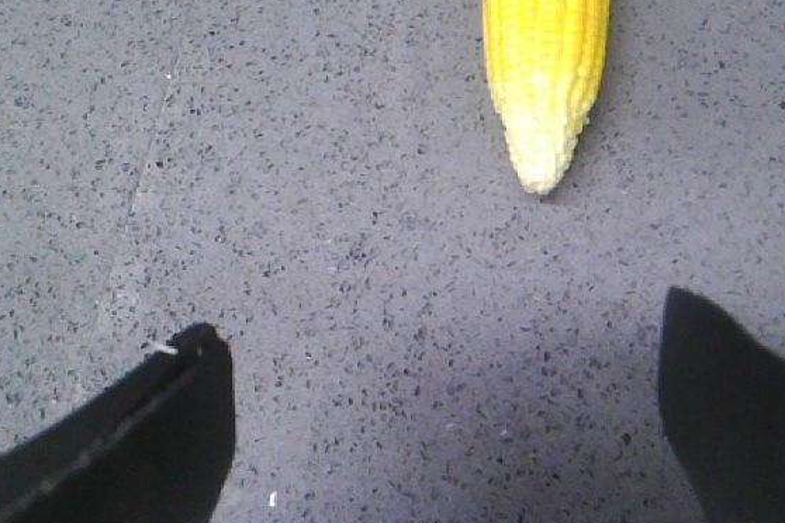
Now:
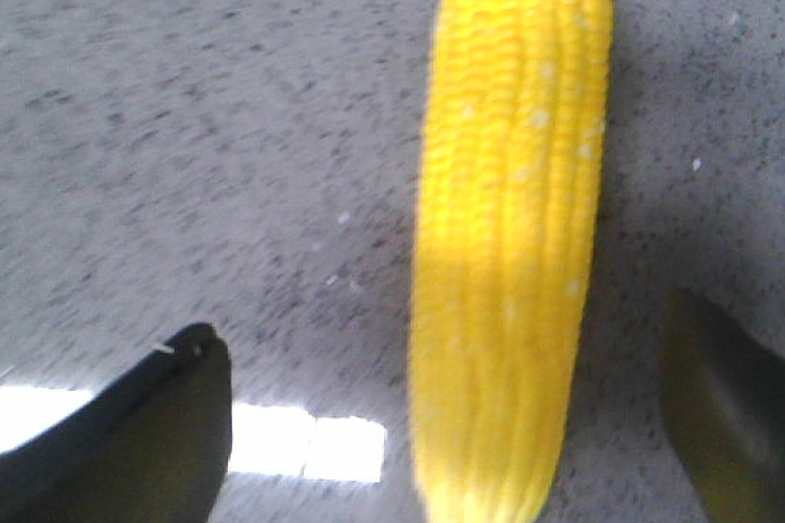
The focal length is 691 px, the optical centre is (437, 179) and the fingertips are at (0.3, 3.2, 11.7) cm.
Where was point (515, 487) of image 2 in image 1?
[571, 64]
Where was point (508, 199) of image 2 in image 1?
out of view
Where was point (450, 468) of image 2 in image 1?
[520, 53]
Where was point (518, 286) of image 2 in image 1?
out of view
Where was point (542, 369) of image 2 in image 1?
out of view
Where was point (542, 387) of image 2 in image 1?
out of view
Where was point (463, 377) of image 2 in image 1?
out of view
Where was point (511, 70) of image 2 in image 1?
out of view
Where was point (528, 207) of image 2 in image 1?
out of view
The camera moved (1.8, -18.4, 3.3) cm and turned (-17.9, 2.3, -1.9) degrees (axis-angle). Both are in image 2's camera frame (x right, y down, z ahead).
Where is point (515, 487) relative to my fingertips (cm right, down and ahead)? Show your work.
Match in image 1: (571, 64)
Lens distortion: small
Corrected for the turn = (571, 64) rotated by (17.9, -2.3, 1.9) degrees = (563, -172)
Shift in y = -172 - 487 = -659 px
Pixels from centre = -172 - 179 = -351 px
Depth = (focal length × move down - pixels from centre × move ahead) / shift = (691 × (-18.4) - (-351) × 3.3) / (-659) = (-12714.4 - (-1158.3)) / (-659) = -11556.1 / (-659) = 17.5 cm
Right of the camera = (x - centre x) × depth / focal length = (515 - 437) × 17.5 / 691 = 2.0 cm
Down from the camera = (y - centre y) × depth / focal length = (487 - 179) × 17.5 / 691 = 7.8 cm
From the fingertips = (right, down, depth) - fingertips = (2.0, 7.8, 17.5) - (0.3, 3.2, 11.7) = (1.7, 4.6, 5.8) cm
Between the fingers? no
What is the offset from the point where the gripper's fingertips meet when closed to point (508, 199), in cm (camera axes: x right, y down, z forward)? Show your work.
Match in image 1: out of view, so can't triangulate
Depth by eye ≈ 17.7 cm
Right of the camera = (x - centre x) × depth / focal length = (508 - 437) × 17.7 / 691 = 1.8 cm
Down from the camera = (y - centre y) × depth / focal length = (199 - 179) × 17.7 / 691 = 0.5 cm
From the fingertips = (right, down, depth) - fingertips = (1.8, 0.5, 17.7) - (0.3, 3.2, 11.7) = (1.5, -2.7, 6.0) cm
Between the fingers? no
